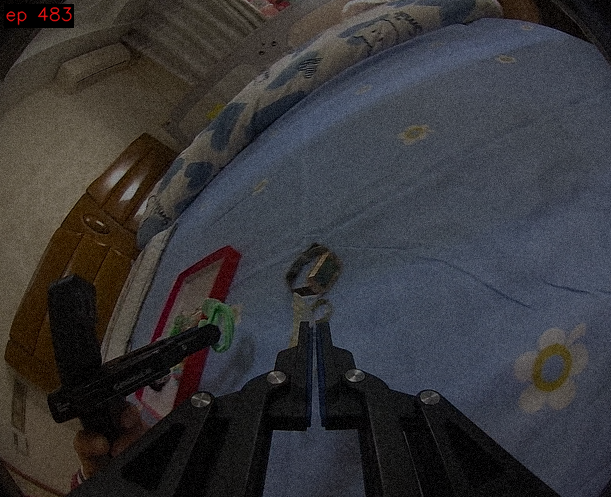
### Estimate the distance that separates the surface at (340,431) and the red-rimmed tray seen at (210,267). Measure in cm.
About 37.3cm.

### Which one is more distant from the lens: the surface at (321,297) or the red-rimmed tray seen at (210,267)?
The red-rimmed tray seen at (210,267).

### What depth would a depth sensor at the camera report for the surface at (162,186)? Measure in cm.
About 100.5cm.

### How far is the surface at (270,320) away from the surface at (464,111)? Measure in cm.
About 35.6cm.

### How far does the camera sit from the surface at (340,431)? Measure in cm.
About 12.8cm.

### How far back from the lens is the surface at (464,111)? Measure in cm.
About 23.3cm.

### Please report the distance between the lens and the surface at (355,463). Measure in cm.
About 10.4cm.

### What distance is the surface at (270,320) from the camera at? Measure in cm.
About 24.5cm.

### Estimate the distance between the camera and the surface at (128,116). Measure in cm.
About 137.3cm.

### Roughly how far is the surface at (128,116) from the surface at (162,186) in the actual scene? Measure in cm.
About 115.8cm.

